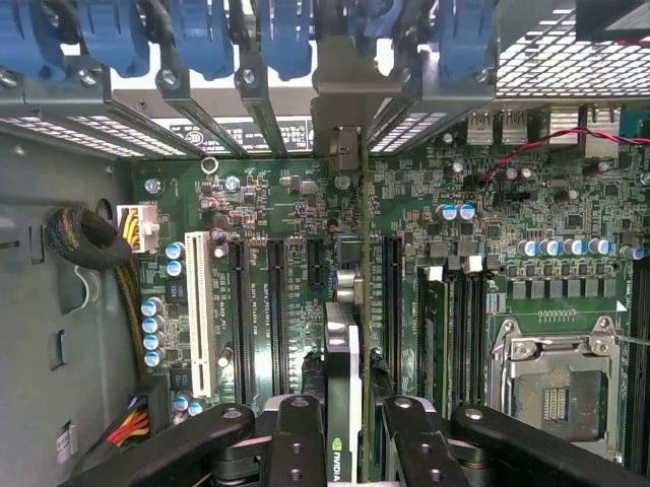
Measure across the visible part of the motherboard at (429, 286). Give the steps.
Actual size: about 27.7 cm
Edge pixels: (142, 264), (634, 303)
Size in pixels = sqrt((634 - 142)^2 + (303 - 264)^2) = 494 px
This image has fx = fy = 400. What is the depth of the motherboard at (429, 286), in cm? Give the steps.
Distance from the camera = focal length * actual size / size in pixels = 400 * 27.7 / 494 = 22.4 cm
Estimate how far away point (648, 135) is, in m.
0.22
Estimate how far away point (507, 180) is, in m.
0.21
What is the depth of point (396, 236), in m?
0.21
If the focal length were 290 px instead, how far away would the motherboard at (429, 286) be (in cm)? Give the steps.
Distance from the camera = focal length * actual size / size in pixels = 290 * 27.7 / 494 = 16.3 cm
